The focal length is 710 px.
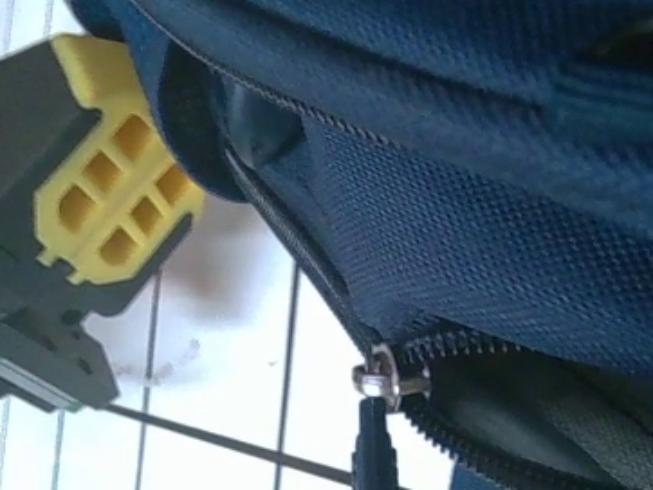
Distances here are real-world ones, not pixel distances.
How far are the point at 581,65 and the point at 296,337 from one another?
170mm

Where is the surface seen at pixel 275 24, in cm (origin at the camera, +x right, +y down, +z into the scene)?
(-0.6, -2.5, 8.4)

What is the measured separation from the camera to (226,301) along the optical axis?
0.26 meters

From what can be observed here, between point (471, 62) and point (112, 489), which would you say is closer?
point (471, 62)

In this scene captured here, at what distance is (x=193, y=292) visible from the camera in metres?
0.28

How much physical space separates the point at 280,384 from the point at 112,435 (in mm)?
132

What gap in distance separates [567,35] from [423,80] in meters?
0.01

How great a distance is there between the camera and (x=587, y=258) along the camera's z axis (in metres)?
0.07

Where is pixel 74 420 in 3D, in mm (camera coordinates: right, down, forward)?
(-128, 89, 360)

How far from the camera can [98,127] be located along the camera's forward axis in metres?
0.18

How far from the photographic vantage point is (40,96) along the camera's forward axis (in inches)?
7.10

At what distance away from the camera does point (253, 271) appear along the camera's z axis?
24.8 centimetres

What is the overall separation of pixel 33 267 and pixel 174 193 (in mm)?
43

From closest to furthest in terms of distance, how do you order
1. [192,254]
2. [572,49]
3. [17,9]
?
[572,49] < [192,254] < [17,9]

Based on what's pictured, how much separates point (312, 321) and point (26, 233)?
8.4 centimetres

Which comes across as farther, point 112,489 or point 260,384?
point 112,489

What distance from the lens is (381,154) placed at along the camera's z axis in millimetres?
86

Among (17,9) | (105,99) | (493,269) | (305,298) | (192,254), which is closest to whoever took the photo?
(493,269)

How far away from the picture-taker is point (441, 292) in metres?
0.09

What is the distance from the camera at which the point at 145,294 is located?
31.5 cm

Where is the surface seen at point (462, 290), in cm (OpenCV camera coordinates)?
(1.7, 0.6, 8.7)

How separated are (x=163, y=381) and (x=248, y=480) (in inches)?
2.92

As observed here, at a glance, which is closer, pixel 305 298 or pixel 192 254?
pixel 305 298
